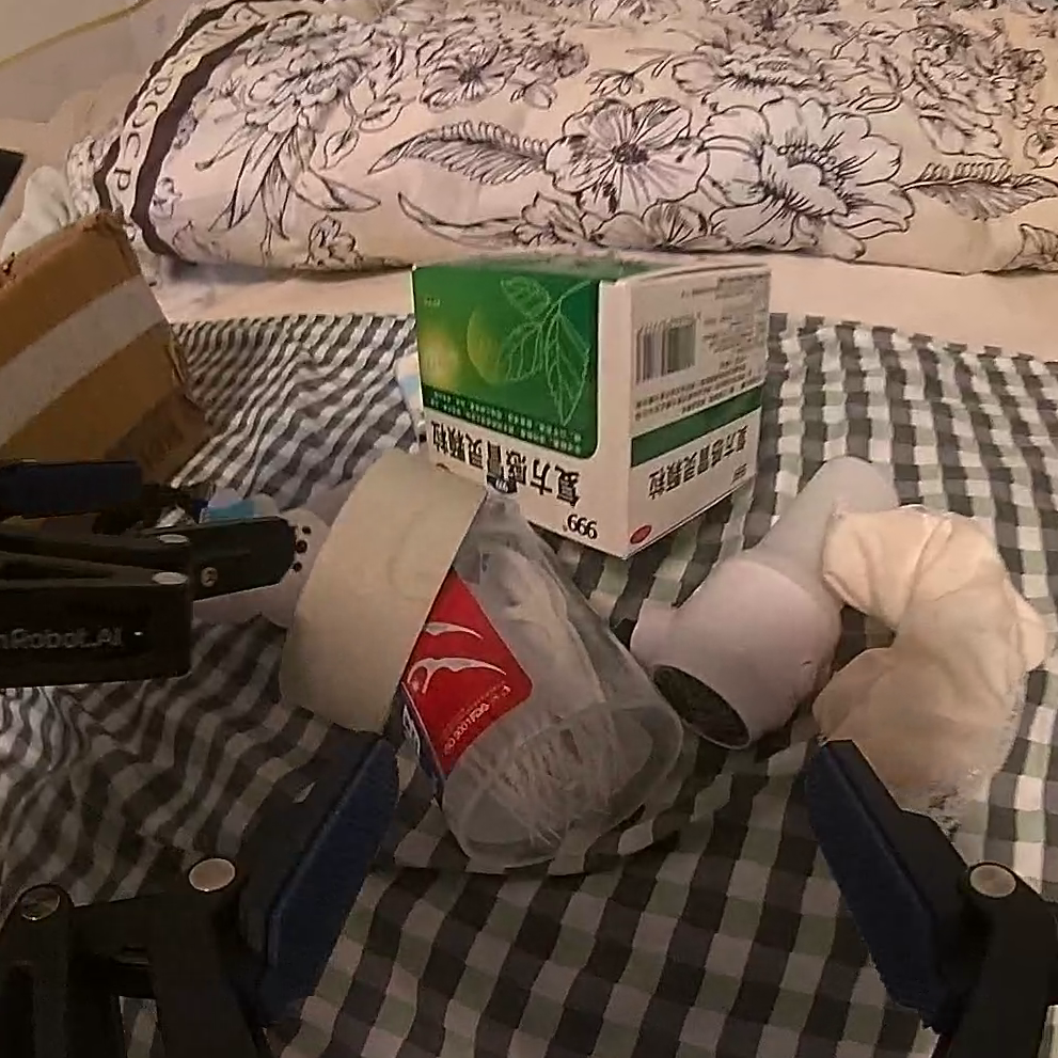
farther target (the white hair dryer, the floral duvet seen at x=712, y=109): The floral duvet.
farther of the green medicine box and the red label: The green medicine box.
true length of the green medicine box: 11.5 cm.
